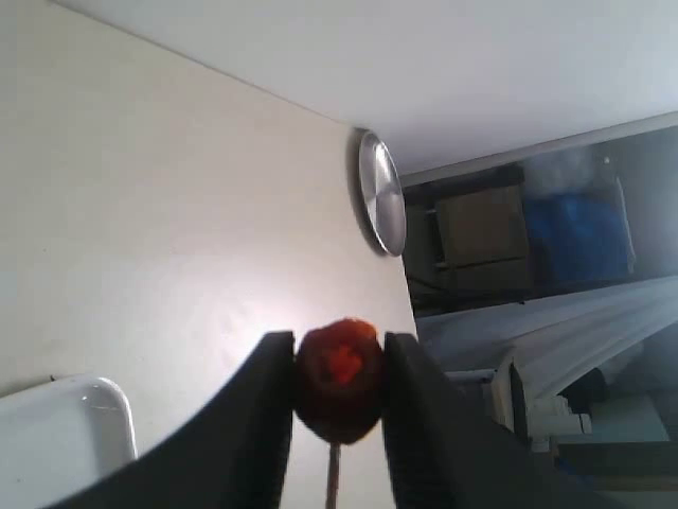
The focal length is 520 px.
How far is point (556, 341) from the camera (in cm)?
214.2
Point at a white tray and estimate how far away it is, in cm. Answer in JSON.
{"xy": [67, 432], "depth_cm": 27.0}
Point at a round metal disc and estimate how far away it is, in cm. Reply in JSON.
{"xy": [379, 185], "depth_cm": 87.0}
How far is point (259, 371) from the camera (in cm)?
9.5
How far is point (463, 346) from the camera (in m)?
2.218
